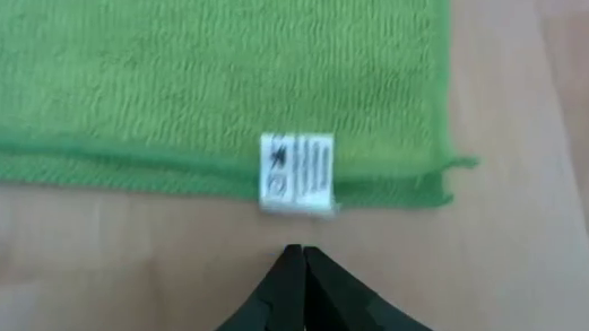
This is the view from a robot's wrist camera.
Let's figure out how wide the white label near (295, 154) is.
0.019 m
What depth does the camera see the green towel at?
0.096 m
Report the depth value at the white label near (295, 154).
0.096 m
